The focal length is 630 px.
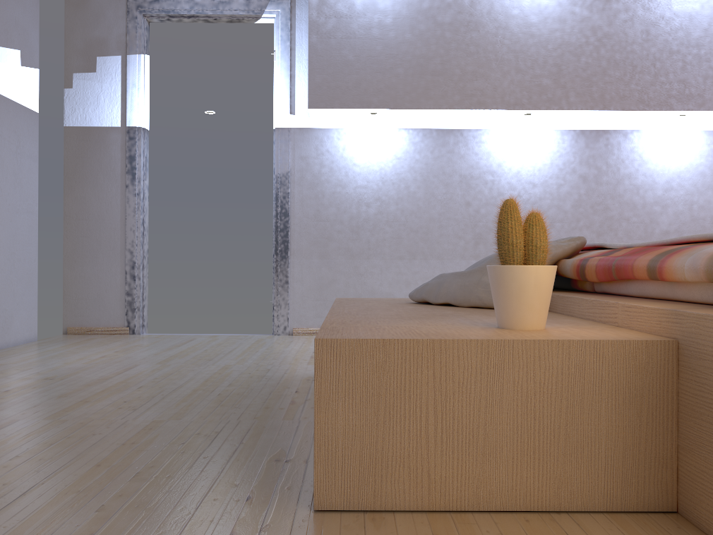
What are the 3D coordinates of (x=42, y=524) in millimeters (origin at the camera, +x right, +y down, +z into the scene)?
(-524, 428, 1044)

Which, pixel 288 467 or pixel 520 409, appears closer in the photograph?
pixel 520 409

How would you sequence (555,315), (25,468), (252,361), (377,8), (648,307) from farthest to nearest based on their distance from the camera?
(377,8), (252,361), (555,315), (25,468), (648,307)

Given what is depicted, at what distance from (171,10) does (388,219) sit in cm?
190

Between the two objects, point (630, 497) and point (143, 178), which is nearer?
point (630, 497)

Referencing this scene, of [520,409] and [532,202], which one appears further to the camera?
[532,202]

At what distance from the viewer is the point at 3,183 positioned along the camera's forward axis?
127 inches

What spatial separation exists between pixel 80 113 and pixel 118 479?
3.26 metres

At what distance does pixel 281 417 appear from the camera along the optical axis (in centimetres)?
179

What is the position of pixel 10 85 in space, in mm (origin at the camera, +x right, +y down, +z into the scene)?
(-1825, -962, 3292)

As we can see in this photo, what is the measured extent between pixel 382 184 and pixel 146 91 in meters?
1.62

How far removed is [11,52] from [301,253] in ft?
6.31

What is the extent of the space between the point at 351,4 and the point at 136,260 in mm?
2046

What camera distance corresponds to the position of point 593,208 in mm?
3957

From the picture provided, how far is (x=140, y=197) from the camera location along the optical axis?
393 centimetres

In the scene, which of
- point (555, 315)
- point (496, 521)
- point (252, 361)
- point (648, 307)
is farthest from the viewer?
point (252, 361)

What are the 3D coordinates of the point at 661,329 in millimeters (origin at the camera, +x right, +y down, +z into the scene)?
(568, 115, 1167)

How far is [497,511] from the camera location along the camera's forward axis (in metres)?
1.11

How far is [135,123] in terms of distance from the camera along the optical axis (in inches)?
155

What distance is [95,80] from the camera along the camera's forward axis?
393 centimetres

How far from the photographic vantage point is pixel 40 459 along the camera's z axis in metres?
1.39

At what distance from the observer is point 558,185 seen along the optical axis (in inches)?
156

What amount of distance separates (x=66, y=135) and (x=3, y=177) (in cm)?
78
